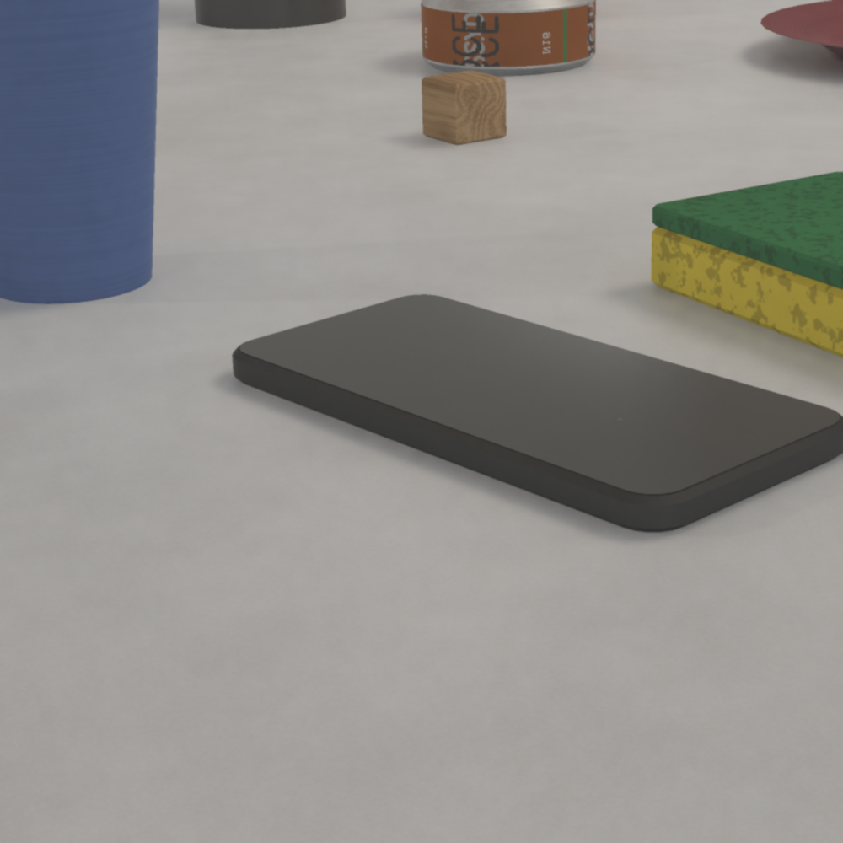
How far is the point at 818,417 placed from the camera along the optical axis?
404 mm

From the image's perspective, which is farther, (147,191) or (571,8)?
(571,8)

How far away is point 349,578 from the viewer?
1.158ft

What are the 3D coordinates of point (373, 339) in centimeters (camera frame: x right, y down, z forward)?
(-1.2, -2.1, 46.6)

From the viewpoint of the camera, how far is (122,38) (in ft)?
1.670

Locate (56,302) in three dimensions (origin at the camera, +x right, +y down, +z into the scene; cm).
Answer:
(-10.6, -3.5, 53.2)

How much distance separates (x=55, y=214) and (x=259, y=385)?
0.105 metres

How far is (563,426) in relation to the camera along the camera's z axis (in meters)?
0.404

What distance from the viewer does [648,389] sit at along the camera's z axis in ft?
1.393

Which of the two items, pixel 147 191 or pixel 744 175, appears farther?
pixel 744 175

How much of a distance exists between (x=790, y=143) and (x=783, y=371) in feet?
0.887

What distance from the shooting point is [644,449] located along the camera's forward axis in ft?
1.277

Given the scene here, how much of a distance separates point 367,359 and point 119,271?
4.60 inches

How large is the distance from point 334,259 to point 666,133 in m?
0.215

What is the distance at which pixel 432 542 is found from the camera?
368 millimetres

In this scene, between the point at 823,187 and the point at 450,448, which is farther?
the point at 823,187

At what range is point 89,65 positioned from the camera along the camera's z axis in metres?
0.505
